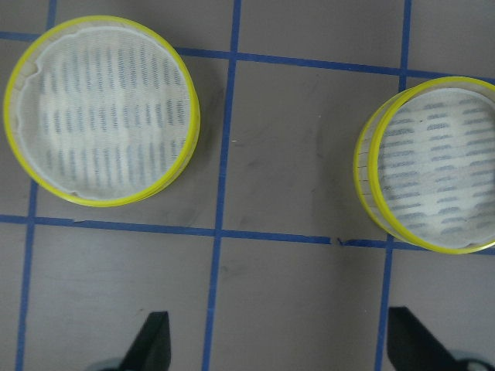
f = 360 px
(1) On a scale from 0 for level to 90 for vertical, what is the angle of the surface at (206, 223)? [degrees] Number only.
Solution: 0
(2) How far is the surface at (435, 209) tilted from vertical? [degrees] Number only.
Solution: 86
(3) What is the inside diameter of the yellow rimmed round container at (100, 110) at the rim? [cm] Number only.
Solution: 21.2
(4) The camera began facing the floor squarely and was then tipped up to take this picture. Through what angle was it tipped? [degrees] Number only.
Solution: 3
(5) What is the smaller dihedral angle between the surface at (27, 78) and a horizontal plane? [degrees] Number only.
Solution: 64
